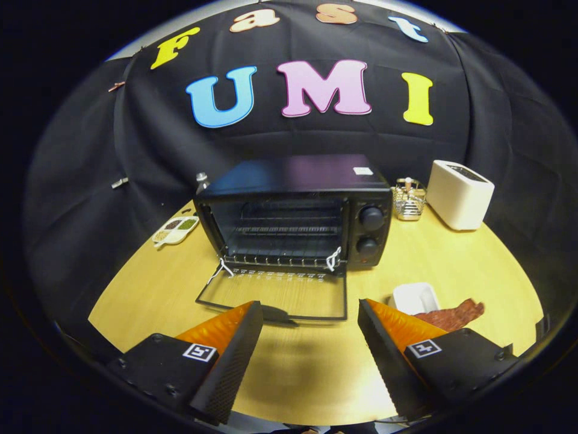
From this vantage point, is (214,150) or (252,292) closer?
(252,292)

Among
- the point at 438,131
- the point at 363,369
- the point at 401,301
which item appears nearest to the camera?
the point at 363,369

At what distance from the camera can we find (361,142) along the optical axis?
69.7 cm

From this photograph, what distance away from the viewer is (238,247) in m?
0.405

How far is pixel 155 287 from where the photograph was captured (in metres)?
0.371

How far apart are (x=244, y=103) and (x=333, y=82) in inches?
14.04

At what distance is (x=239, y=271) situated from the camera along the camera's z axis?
390 mm

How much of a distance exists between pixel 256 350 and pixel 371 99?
91.5 cm

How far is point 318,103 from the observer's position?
0.632 meters

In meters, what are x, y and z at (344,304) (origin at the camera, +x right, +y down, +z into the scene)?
(0.086, 0.159, 0.276)

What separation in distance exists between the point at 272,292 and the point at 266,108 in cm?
72.2

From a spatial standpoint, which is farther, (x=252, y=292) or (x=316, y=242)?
(x=316, y=242)

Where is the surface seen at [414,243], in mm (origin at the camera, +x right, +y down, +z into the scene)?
(286, 67, 383)

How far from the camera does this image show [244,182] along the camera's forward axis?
334 millimetres

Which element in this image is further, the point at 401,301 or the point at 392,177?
the point at 392,177

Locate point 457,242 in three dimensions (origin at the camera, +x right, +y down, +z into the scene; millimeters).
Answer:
(404, 67, 344)

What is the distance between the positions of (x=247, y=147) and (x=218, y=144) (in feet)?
0.432

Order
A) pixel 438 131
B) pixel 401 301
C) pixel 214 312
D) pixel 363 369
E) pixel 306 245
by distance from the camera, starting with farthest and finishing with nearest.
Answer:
pixel 438 131 > pixel 306 245 > pixel 214 312 > pixel 401 301 > pixel 363 369

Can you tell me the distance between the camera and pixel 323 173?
322 mm

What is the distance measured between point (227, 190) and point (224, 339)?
270 mm

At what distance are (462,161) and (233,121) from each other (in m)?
1.085

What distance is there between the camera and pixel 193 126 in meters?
0.693

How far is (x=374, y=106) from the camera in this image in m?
0.604
